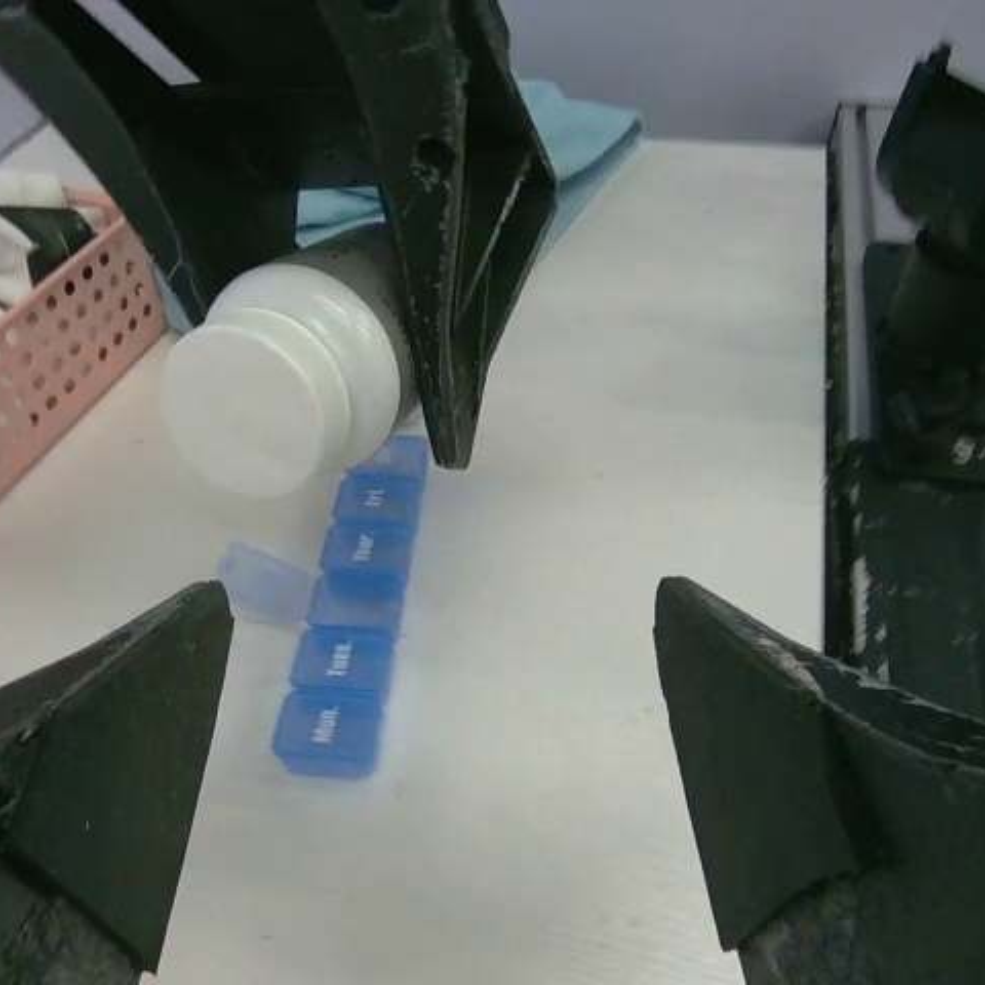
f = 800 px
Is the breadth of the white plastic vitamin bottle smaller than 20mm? No.
